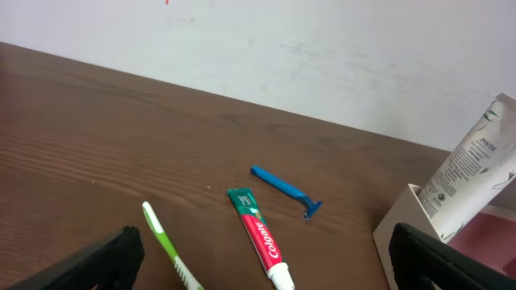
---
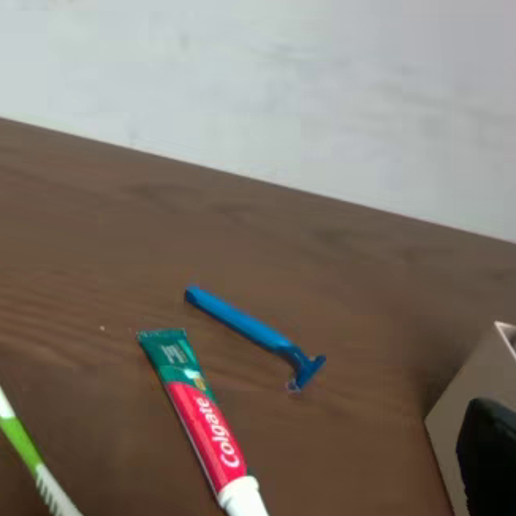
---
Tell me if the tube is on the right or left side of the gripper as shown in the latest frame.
left

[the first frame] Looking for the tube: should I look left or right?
right

